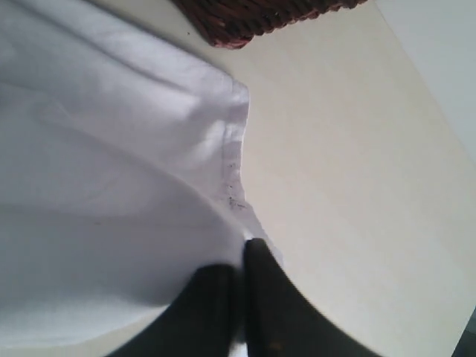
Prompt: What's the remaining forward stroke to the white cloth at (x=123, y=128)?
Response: Around 206 mm

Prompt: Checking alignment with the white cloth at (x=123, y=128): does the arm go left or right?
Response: Left

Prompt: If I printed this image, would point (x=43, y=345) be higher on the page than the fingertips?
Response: No

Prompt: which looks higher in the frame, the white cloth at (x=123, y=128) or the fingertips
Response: The white cloth at (x=123, y=128)

